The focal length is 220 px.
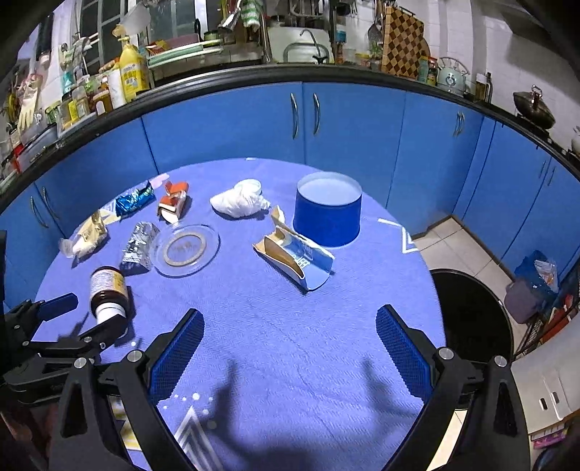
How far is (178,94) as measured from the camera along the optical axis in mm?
337

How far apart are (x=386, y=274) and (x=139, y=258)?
269 millimetres

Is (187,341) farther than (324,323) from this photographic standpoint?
No

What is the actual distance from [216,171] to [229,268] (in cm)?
24.3

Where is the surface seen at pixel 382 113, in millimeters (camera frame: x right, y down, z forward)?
(278, -397, 541)

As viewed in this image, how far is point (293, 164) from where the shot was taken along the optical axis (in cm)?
38.7

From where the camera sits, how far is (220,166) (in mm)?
398

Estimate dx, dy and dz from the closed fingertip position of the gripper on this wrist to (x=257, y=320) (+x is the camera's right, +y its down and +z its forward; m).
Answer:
(-0.028, 0.026, 0.050)

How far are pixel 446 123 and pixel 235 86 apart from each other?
78.8cm

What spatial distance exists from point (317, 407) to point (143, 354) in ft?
0.40

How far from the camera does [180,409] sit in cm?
12.1

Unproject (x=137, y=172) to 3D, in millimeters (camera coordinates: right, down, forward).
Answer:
(-353, -171, 408)

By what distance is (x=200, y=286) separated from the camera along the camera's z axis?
205 mm

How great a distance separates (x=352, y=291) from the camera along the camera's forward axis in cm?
19.6

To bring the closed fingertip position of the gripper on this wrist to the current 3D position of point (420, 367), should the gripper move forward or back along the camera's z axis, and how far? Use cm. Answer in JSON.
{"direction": "back", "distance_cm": 6.7}

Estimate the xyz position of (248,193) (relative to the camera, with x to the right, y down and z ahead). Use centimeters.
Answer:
(-5.1, -6.6, 26.7)

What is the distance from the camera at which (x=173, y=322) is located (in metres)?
0.18

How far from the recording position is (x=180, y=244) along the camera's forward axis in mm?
249

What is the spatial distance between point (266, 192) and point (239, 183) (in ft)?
0.14

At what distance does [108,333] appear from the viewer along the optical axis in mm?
138

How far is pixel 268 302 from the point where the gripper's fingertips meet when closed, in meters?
0.07

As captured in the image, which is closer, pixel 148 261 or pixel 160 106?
pixel 148 261

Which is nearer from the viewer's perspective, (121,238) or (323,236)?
(323,236)

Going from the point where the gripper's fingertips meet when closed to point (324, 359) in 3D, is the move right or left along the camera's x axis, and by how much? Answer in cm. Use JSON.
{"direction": "right", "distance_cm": 2.6}

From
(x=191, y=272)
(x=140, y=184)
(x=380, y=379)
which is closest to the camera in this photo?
(x=380, y=379)

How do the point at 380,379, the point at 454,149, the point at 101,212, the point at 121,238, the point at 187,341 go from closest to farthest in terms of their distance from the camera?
the point at 187,341 → the point at 380,379 → the point at 121,238 → the point at 101,212 → the point at 454,149

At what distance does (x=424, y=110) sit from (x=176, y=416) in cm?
93.3
